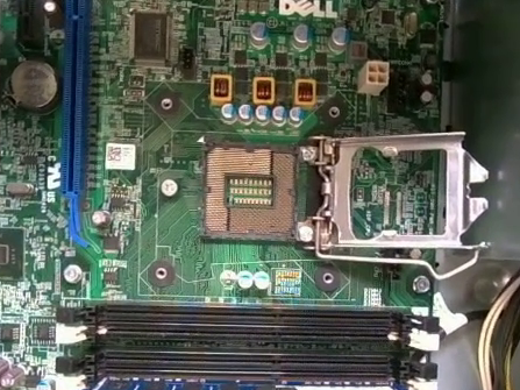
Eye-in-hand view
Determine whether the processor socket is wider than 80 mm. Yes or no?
no
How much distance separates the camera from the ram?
190 mm
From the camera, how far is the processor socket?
205 mm
